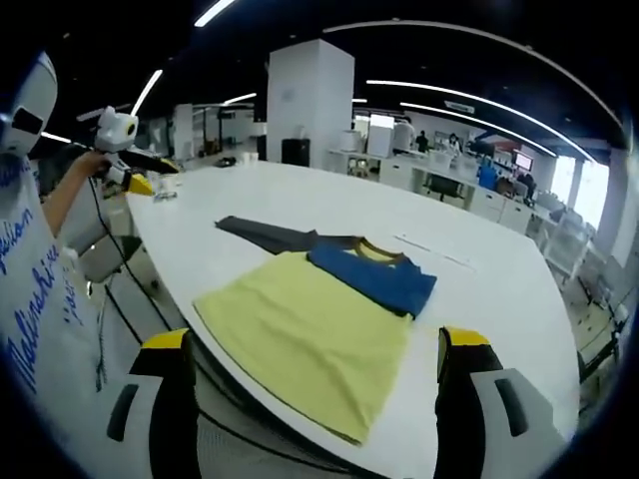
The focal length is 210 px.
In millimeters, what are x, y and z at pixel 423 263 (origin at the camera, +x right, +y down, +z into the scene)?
(287, 64, 507)

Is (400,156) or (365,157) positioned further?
(400,156)

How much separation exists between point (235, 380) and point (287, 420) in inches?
4.05

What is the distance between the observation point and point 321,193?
95.7 cm

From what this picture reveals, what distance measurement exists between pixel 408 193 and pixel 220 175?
3.903 ft

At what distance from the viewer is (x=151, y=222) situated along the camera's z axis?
25.68 inches

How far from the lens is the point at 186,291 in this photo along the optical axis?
0.378 metres

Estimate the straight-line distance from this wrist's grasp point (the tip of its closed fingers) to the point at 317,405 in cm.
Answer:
18.3

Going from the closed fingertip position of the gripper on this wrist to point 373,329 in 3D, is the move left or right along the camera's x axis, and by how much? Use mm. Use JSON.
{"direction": "right", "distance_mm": 88}

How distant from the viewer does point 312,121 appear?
2627 millimetres

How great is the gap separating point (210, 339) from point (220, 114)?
656.1 centimetres

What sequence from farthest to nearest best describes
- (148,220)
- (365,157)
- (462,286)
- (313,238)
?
(365,157) > (148,220) > (313,238) > (462,286)

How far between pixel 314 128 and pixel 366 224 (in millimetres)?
2485

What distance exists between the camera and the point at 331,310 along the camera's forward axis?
367 mm

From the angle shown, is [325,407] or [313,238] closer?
[325,407]

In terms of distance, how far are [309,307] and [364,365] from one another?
0.488 ft

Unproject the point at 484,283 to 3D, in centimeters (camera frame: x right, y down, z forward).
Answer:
(45.4, 11.9, 42.5)

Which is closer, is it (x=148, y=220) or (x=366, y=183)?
(x=148, y=220)

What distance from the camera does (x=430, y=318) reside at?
0.345 metres

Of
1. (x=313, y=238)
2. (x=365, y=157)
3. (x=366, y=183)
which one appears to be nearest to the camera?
(x=313, y=238)

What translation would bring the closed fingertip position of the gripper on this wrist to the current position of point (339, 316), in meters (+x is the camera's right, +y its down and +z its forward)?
(0.031, 0.080, 0.226)

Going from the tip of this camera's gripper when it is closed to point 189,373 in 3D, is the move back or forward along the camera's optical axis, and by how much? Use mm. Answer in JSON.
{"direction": "back", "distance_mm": 62}

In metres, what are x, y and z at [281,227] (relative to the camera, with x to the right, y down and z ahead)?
(-0.107, -0.040, 0.650)

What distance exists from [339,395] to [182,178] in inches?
62.91

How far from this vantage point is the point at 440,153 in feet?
6.375

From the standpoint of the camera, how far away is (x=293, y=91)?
2.570 meters

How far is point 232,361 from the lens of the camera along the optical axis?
26.4 centimetres
